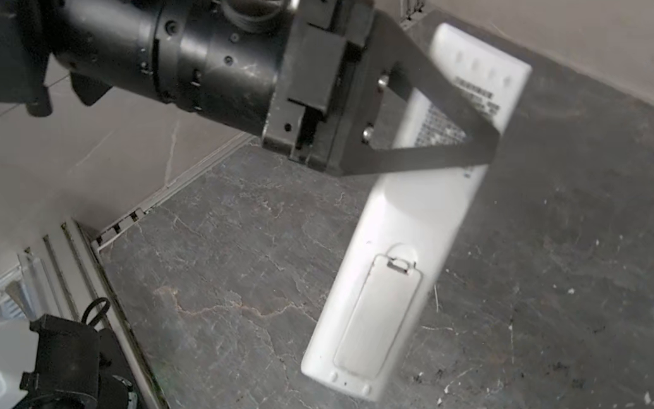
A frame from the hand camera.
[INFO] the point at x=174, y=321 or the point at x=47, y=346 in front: point at x=47, y=346
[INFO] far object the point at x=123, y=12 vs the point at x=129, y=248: point at x=129, y=248
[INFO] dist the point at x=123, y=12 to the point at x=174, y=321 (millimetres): 423
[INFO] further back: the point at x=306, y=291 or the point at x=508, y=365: point at x=306, y=291
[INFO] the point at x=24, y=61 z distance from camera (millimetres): 172
